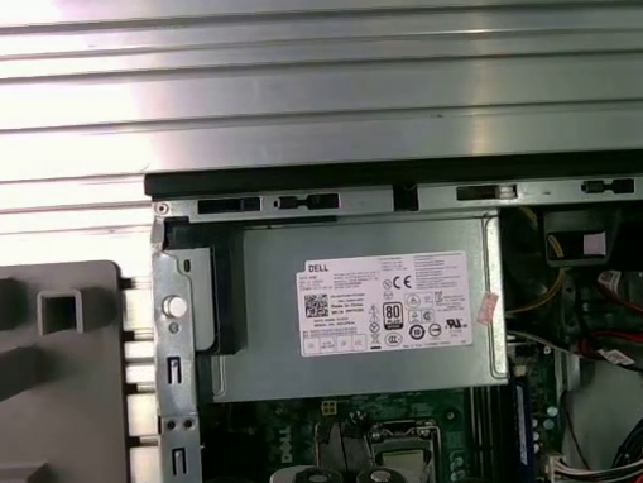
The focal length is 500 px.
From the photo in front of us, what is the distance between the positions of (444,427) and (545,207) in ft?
0.669

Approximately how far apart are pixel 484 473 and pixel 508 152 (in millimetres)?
241

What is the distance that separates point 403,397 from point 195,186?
0.772 feet

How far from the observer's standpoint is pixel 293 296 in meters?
0.223

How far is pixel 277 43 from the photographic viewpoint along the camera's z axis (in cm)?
38.4

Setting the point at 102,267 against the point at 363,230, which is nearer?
the point at 363,230

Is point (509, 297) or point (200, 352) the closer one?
point (200, 352)

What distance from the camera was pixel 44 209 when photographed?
1.226 ft

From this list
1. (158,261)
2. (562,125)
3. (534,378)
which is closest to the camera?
(158,261)

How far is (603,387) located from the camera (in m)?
0.386

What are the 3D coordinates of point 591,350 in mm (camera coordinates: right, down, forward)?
(179, 73, 333)

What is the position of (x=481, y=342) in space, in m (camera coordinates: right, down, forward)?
(0.072, 0.045, 0.227)

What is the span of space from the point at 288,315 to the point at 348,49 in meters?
0.245

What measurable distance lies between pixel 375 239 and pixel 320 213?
1.16 inches

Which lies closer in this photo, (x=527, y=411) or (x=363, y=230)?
(x=363, y=230)

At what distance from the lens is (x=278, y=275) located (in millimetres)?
223

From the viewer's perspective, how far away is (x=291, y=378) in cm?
22.2

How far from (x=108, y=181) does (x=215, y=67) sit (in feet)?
0.391

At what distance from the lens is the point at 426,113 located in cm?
38.8

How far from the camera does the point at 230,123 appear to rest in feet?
1.250

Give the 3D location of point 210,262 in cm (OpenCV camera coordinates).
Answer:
(-4.7, 0.9, 21.0)

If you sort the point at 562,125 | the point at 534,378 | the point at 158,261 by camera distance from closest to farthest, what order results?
the point at 158,261, the point at 534,378, the point at 562,125

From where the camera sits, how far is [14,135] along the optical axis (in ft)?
1.228
